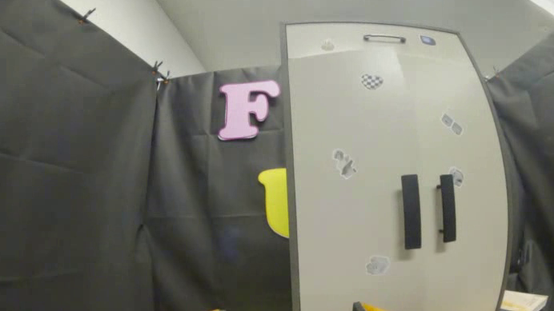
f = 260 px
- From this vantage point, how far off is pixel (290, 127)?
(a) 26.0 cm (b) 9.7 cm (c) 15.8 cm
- a
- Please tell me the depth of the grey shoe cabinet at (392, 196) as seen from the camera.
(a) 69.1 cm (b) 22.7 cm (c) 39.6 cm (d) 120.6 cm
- b
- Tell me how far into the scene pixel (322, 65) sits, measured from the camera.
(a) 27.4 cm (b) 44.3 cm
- a
